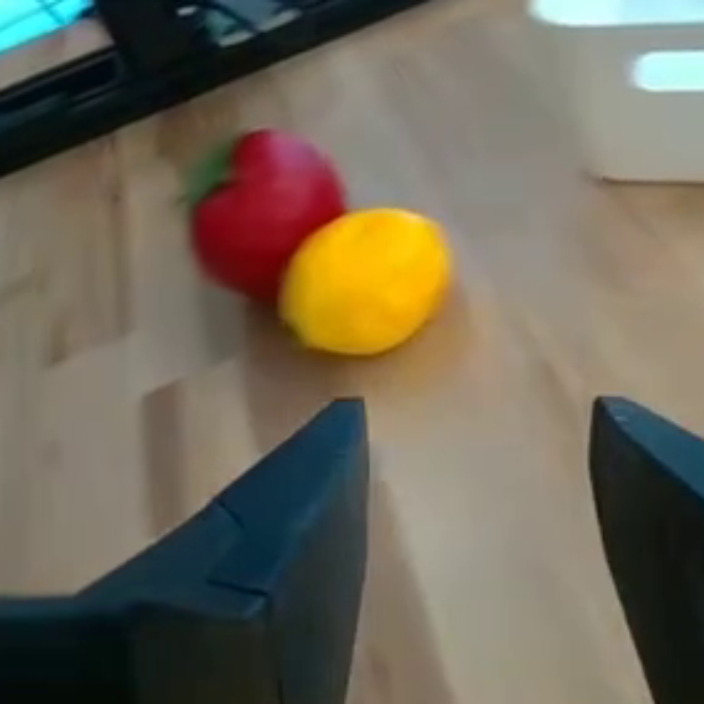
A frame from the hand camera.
- Would you mind estimating how wide the yellow fruit at (x=368, y=276) is?
- 6.3 centimetres
- Edge to edge, how wide is the red fruit at (x=264, y=189)?
- 6.7 centimetres
- How far does the red fruit at (x=264, y=189) sit from the yellow fruit at (x=368, y=276)?
- 5.8 centimetres
